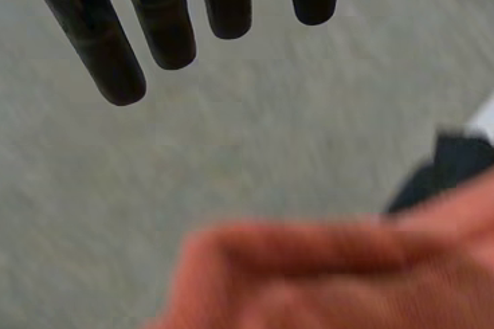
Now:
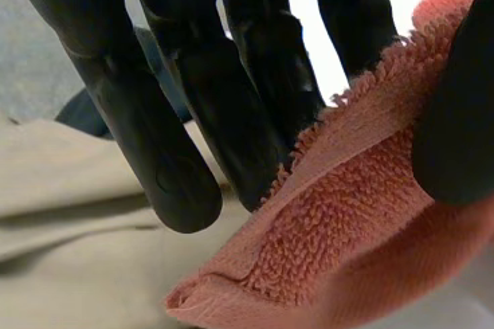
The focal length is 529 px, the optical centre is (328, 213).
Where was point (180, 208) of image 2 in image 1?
moved
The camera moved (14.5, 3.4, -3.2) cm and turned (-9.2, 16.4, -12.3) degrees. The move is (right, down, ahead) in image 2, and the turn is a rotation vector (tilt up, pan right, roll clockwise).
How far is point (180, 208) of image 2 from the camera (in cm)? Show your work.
Same point in image 1: it moved, so can't triangulate
Depth by eye ≈ 12.0 cm
